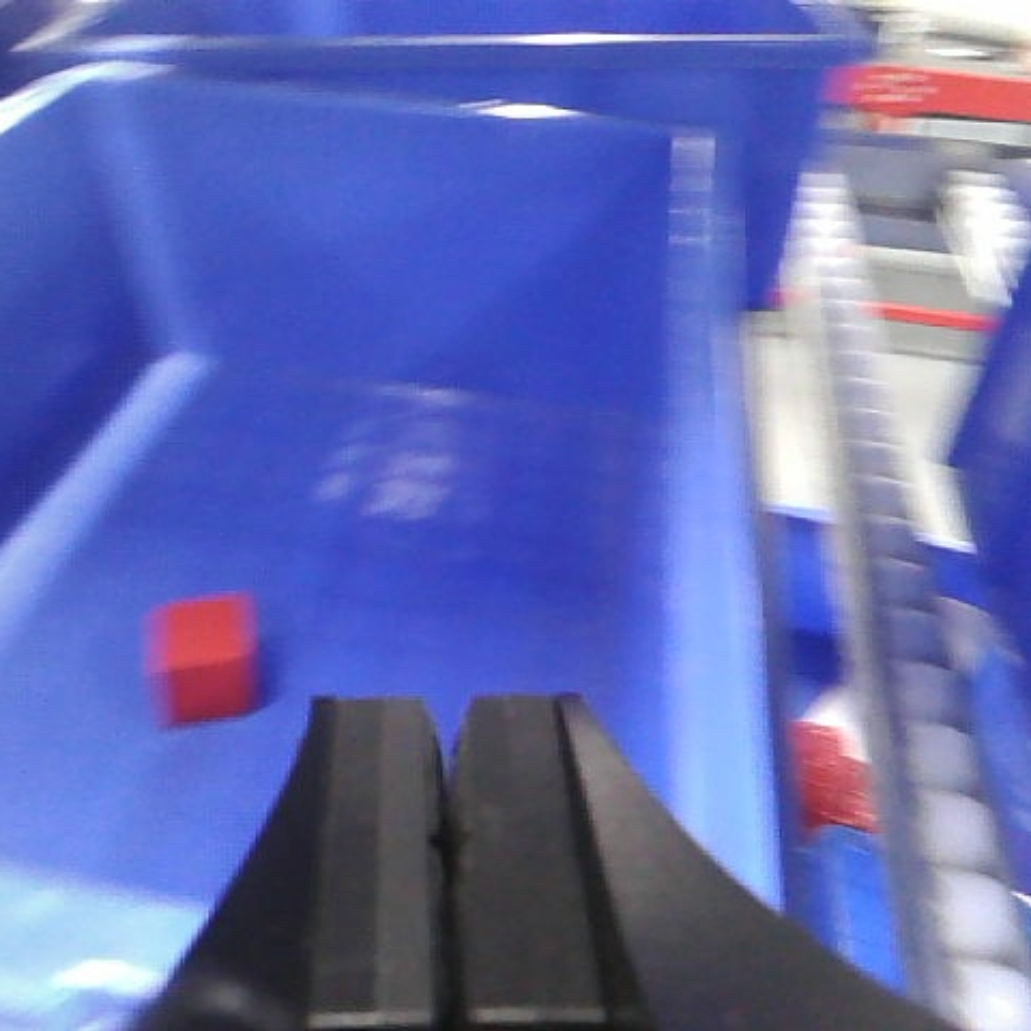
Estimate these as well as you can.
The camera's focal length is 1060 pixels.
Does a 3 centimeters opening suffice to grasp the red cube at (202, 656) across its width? no
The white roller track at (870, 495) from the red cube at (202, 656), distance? Straight line: 38.1 centimeters.
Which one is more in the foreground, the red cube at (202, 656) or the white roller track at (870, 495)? It looks like the red cube is nearer.
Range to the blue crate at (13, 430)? The blue crate at (13, 430) sits about 53.3 centimeters away.
